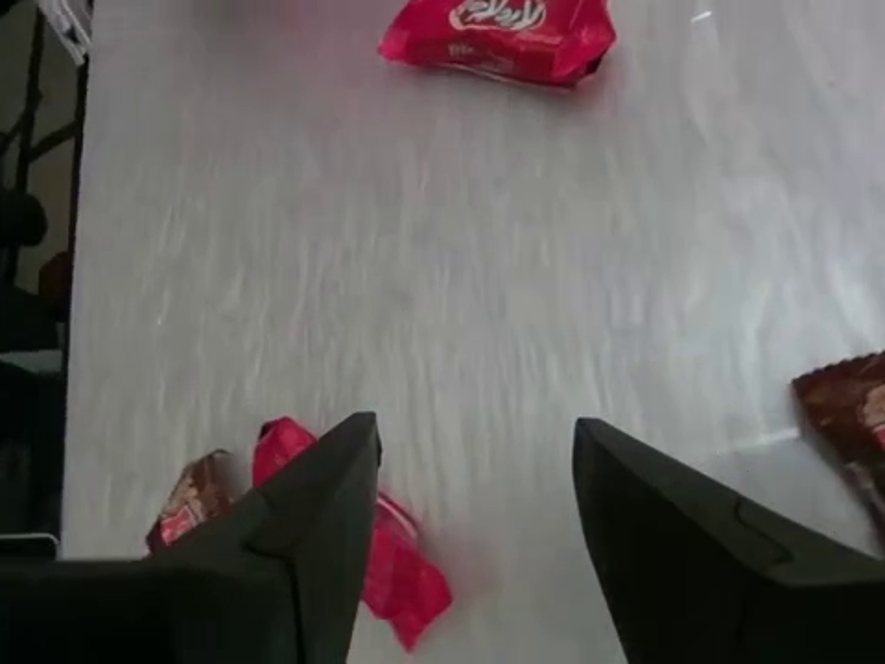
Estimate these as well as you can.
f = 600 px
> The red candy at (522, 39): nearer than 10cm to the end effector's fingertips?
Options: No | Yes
No
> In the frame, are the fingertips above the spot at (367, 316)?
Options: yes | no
no
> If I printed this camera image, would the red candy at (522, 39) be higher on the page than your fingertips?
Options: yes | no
yes
